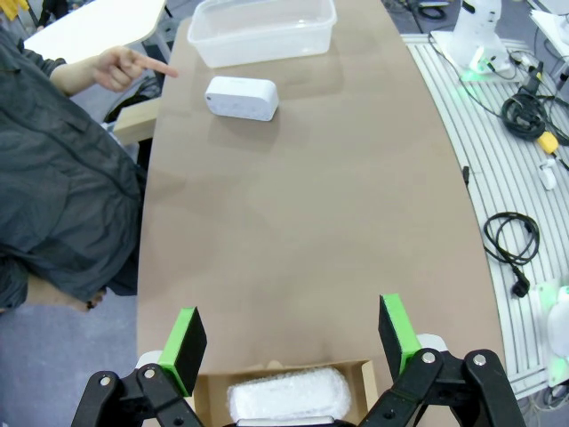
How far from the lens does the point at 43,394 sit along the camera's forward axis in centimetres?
129.3

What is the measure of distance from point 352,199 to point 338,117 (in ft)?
0.59

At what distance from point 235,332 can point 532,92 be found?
1.03 metres

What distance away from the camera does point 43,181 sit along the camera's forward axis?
0.44m

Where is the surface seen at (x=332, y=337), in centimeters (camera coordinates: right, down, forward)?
(7.0, 17.8, 45.6)

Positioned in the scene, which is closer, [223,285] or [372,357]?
[372,357]

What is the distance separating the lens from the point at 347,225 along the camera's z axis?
20.53 inches

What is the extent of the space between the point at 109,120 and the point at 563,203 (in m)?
2.34

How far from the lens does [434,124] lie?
0.58m

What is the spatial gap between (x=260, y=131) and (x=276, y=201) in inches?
6.21

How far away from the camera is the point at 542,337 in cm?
50.5

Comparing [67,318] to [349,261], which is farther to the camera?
[67,318]

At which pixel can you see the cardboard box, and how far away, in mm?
(210, 392), 443 mm

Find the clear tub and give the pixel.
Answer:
(263,47)

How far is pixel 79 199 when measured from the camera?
51.9 cm

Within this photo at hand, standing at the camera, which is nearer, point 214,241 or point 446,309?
point 446,309

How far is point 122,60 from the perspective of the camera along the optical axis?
0.46 m

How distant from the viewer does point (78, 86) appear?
1.691ft

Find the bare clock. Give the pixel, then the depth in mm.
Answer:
(241, 98), 569 mm

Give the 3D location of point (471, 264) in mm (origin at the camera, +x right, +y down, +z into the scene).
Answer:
(306, 77, 470)
